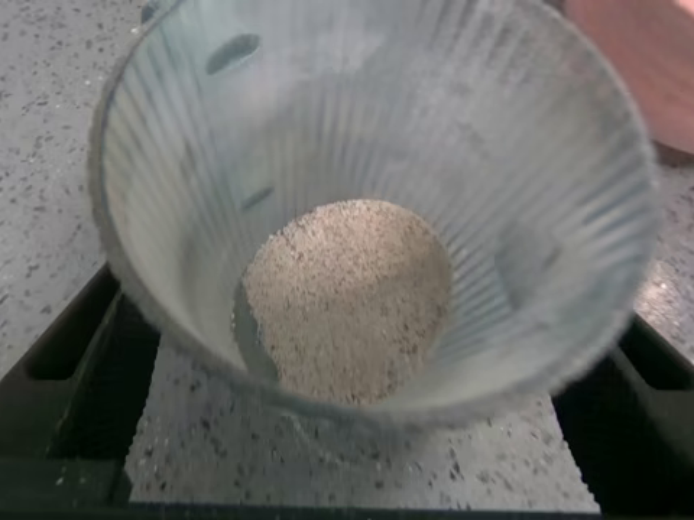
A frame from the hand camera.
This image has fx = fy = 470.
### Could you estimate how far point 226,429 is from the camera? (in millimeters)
About 150 millimeters.

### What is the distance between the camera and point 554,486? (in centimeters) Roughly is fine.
Looks like 16 centimeters.

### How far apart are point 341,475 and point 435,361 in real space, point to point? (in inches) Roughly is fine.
I'd say 2 inches.

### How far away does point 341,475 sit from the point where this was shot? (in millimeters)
Somewhere near 150 millimeters.

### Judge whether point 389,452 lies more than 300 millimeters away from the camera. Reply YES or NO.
NO

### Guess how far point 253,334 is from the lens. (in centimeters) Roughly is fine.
Close to 16 centimeters.

